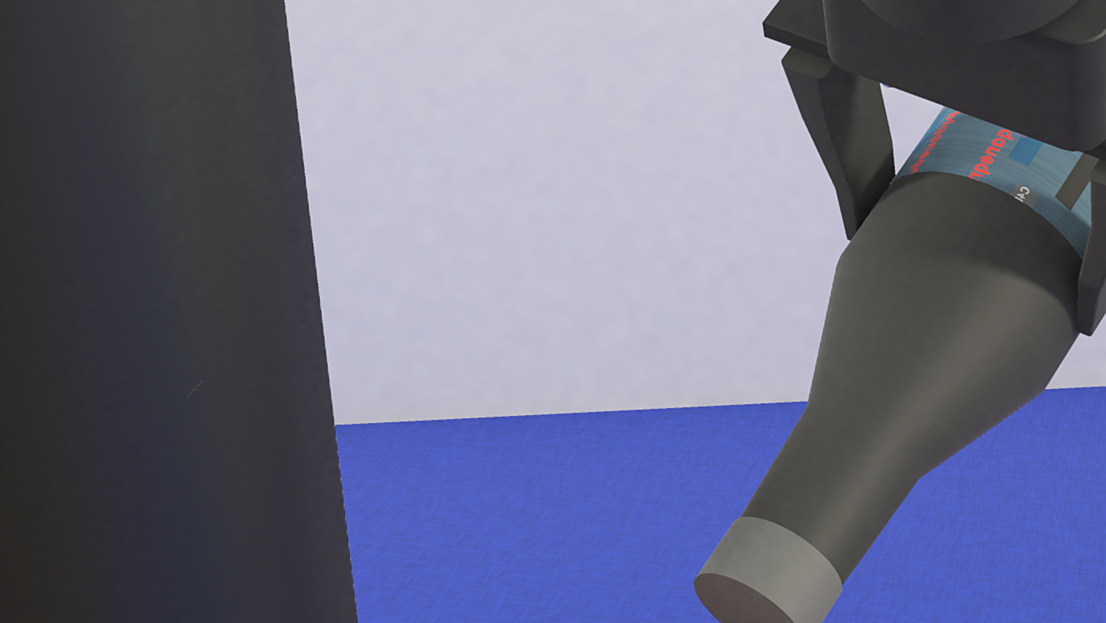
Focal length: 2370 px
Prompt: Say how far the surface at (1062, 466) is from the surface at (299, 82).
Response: 0.98 m

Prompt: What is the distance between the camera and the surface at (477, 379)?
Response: 2.88 m

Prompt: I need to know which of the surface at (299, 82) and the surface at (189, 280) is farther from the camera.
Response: The surface at (299, 82)

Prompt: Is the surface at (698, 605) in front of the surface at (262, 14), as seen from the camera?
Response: No

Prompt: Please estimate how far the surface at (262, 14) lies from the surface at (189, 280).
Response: 0.02 m

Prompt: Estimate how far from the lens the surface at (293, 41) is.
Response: 2.72 m

